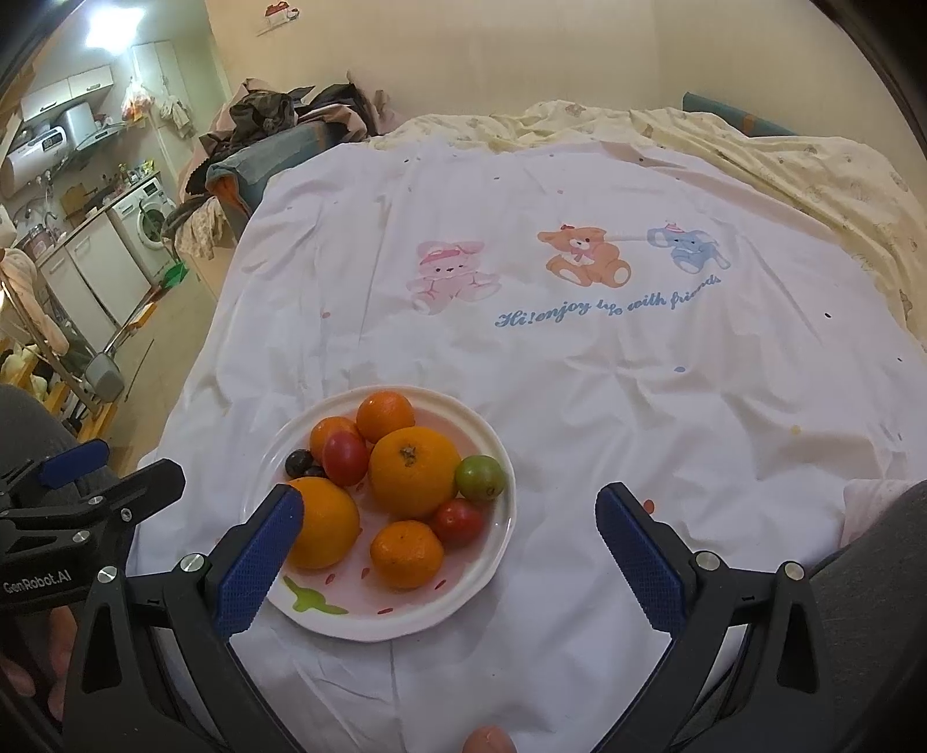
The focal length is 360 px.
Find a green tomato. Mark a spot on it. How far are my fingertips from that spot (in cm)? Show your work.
Where the fingertips would meet: pixel (452, 484), depth ≈ 12.9 cm
Green tomato: pixel (480, 476), depth ≈ 21.4 cm
Ahead = object depth - fingertip depth = 21.4 - 12.9 = 8.5 cm
Right of the fingertips ≈ 1.7 cm
Down from the fingertips ≈ 1.9 cm
Straight-line distance = √(ahead² + right² + down²) = √(8.5² + 1.7² + 1.9²) = 8.9 cm
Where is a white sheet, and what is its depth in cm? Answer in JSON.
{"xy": [580, 359], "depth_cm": 30.0}
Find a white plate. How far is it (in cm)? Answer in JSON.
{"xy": [371, 620], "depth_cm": 17.5}
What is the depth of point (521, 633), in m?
0.16
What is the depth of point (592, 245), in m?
0.41
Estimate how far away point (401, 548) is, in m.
0.19
